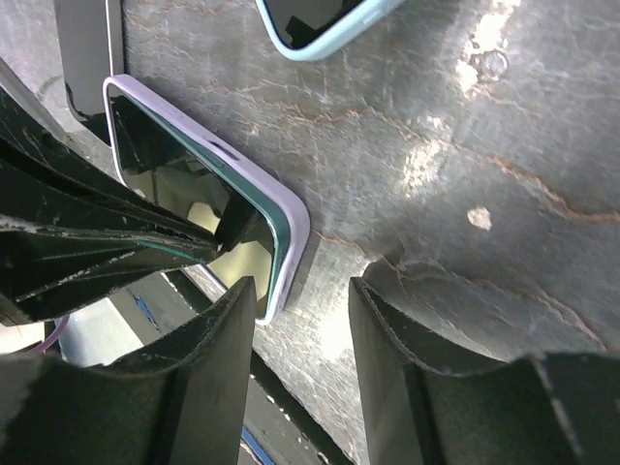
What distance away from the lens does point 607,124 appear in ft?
0.277

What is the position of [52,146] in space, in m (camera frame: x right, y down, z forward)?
(-0.088, -0.030, 0.129)

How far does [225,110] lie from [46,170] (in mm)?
77

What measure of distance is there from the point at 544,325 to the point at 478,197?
0.136ft

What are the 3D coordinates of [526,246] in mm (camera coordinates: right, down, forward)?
(61, 4, 104)

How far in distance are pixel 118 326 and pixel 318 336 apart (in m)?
0.298

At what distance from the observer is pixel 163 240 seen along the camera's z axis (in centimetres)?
15.5

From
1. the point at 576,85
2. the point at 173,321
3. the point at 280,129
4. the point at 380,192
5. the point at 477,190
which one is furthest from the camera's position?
the point at 173,321

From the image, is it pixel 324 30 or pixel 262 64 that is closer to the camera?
pixel 324 30

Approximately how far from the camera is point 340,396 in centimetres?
18.3

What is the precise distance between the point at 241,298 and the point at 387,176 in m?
0.062

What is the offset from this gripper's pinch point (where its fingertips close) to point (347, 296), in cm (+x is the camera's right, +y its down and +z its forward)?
(1.8, 0.6, 0.9)

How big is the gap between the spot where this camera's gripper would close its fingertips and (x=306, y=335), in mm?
47

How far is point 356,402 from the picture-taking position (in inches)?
6.97

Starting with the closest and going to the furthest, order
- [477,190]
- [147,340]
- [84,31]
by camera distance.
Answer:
[477,190] < [84,31] < [147,340]

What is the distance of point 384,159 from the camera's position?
0.126 meters

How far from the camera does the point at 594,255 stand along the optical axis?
9.4cm

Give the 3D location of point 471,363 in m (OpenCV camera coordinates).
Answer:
(0.030, 0.024, 0.069)

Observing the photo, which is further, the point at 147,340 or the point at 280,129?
the point at 147,340

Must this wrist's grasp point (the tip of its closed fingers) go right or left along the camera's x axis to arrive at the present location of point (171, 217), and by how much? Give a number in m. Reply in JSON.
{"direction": "left", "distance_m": 0.057}

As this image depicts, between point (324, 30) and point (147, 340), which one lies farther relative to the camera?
point (147, 340)

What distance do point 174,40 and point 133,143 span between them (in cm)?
6.5

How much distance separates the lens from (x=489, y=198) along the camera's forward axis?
107 millimetres

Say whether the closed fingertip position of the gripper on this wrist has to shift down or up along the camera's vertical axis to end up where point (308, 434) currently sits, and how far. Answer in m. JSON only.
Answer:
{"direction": "down", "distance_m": 0.094}

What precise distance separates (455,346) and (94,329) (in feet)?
1.655

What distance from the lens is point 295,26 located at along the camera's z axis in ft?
0.387

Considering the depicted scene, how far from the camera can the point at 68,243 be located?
0.139 meters
